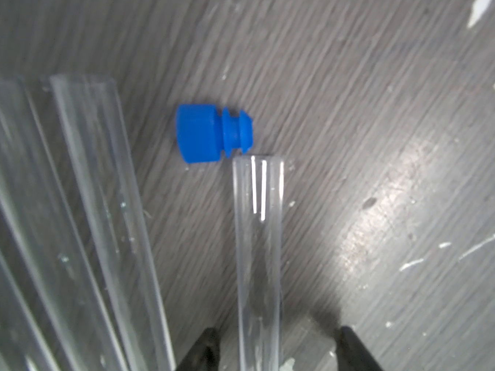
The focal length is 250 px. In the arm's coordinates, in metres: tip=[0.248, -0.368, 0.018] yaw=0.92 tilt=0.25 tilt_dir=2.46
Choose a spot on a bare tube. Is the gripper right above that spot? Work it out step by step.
Bare tube: pixel (1, 122)
Where the gripper would land: (269, 337)
Offset right in the picture ≈ -0.085 m
Offset up in the picture ≈ 0.077 m
Picture right, in the arm's axes = (cos(yaw), sin(yaw)) = (cos(0.92), sin(0.92)) = (0.606, 0.796)
Picture up, in the arm's axes = (-sin(yaw), cos(yaw)) = (-0.796, 0.606)
Move = offset right * picture right + offset up * picture up = -0.085 * (0.606, 0.796) + 0.077 * (-0.796, 0.606) = (-0.113, -0.021) m
New position = tip + move = (0.248, -0.368) + (-0.113, -0.021) = (0.135, -0.389) m
Length of the move = sqrt((-0.113)^2 + (-0.021)^2) = 0.115 m
Lined up (within 0.02 m)? 0.115 >= 0.02, so no
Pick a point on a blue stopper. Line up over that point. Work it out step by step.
Blue stopper: pixel (209, 132)
Where the gripper would land: (269, 337)
Offset right in the picture ≈ -0.017 m
Offset up in the picture ≈ 0.073 m
Picture right, in the arm's axes = (cos(yaw), sin(yaw)) = (cos(0.92), sin(0.92)) = (0.606, 0.796)
Picture up, in the arm's axes = (-sin(yaw), cos(yaw)) = (-0.796, 0.606)
Move = offset right * picture right + offset up * picture up = -0.017 * (0.606, 0.796) + 0.073 * (-0.796, 0.606) = (-0.068, 0.031) m
New position = tip + move = (0.248, -0.368) + (-0.068, 0.031) = (0.180, -0.337) m
Length of the move = sqrt((-0.068)^2 + 0.031^2) = 0.075 m
Lined up to begin with (within 0.02 m)? 0.075 >= 0.02, so no
